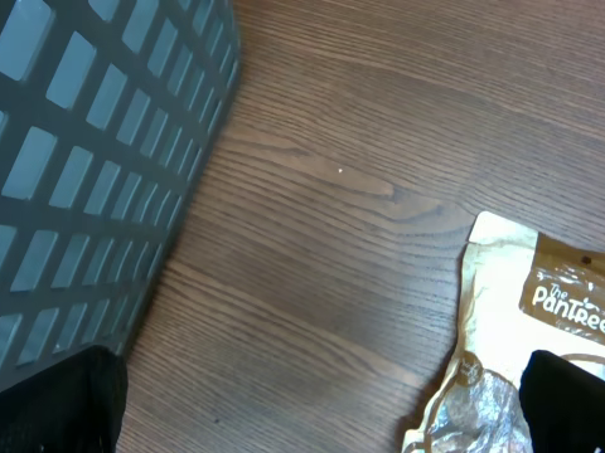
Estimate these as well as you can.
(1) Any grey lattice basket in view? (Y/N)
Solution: Y
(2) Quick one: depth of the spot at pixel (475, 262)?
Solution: 28.8 centimetres
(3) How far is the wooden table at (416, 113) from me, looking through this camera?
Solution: 32.0 centimetres
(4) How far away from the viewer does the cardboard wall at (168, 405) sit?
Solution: I'd need a view that shows the cardboard wall, and this one doesn't.
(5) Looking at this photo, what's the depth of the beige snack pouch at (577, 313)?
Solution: 26.5 centimetres
